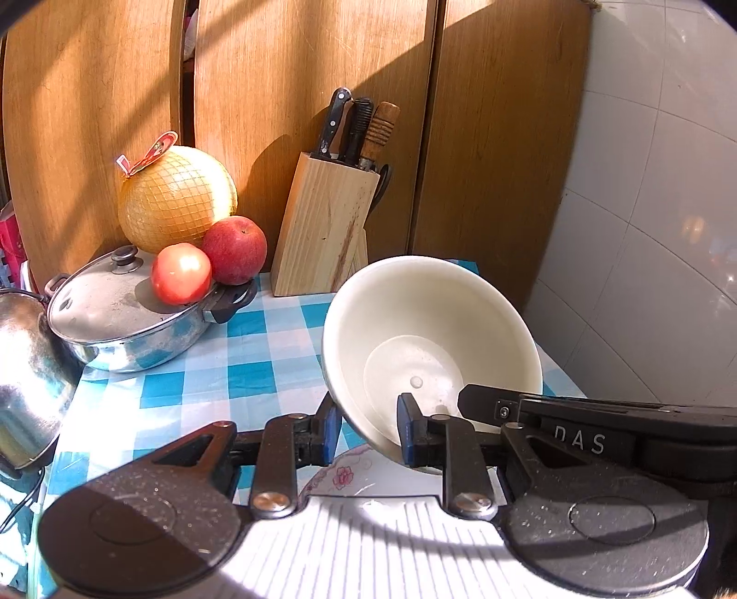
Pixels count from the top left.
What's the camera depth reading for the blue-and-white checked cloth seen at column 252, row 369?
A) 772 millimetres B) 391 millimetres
B

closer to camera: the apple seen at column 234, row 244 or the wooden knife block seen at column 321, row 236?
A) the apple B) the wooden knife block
A

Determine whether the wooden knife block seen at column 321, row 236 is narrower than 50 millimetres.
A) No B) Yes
A

